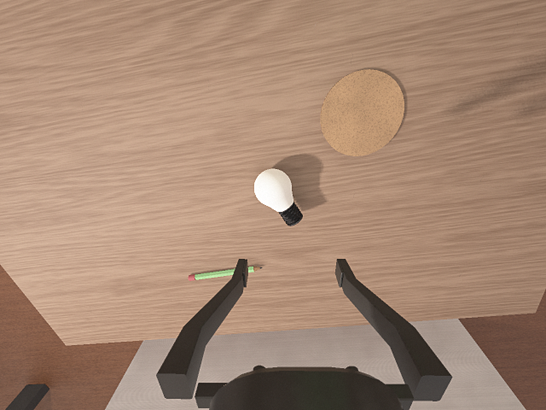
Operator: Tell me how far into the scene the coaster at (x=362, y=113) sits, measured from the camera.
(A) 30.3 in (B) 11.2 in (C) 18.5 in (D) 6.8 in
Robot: (B) 11.2 in
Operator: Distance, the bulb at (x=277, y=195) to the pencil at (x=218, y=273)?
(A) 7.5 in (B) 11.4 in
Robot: (A) 7.5 in
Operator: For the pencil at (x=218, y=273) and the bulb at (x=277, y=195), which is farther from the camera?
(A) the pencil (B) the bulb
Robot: (A) the pencil
